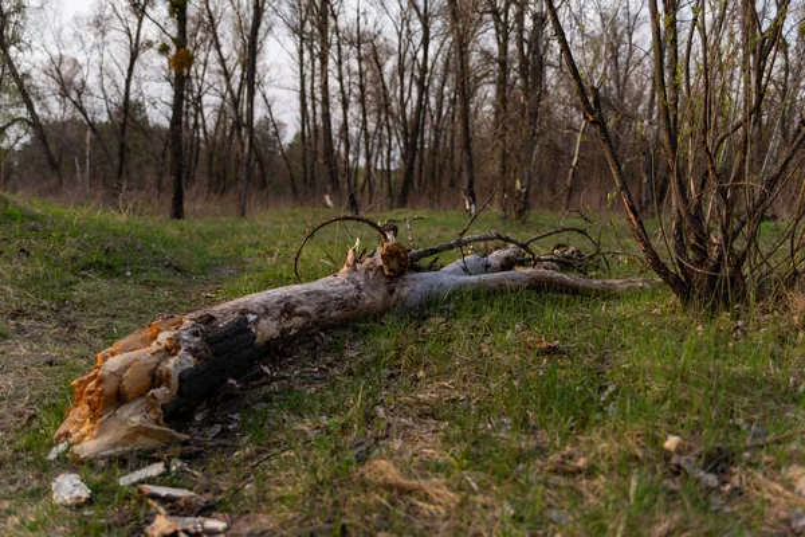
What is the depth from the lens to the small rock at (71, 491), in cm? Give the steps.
Opposite edges: (50, 489), (90, 489)
Actual span parallel to the image plane ~ 16.7 cm
Span in the image = 90 - 50 = 40 px
Focal length ~ 540 px
Distance from the camera = focal length * actual span / span in the image = 540 * 16.7 / 40 = 225.4 cm
